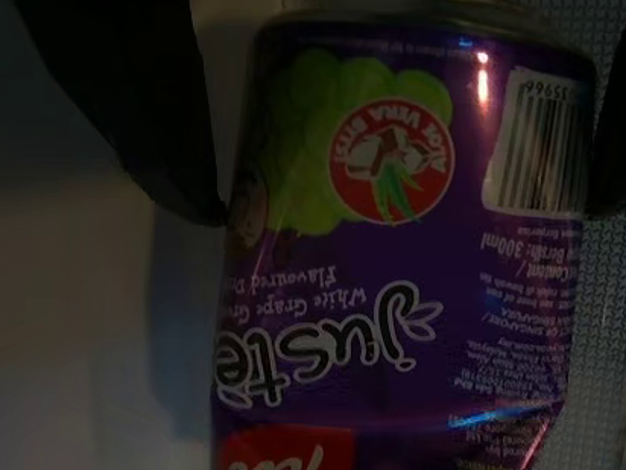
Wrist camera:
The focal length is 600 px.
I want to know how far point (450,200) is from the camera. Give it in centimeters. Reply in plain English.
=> The estimated depth of point (450,200) from the camera is 8 centimeters.
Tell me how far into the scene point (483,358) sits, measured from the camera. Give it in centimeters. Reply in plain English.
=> From the look of it, point (483,358) is 8 centimeters from the camera.
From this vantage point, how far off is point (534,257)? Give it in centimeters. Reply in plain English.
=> Point (534,257) is at a depth of 9 centimeters.
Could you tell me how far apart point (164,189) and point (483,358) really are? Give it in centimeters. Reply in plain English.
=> Straight-line distance, point (164,189) to point (483,358): 5 centimeters.
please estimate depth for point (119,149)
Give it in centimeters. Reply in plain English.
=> In camera coordinates, point (119,149) has a depth of 8 centimeters.
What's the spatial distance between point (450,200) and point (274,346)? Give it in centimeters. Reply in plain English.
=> The real-world distance between point (450,200) and point (274,346) is approximately 3 centimeters.
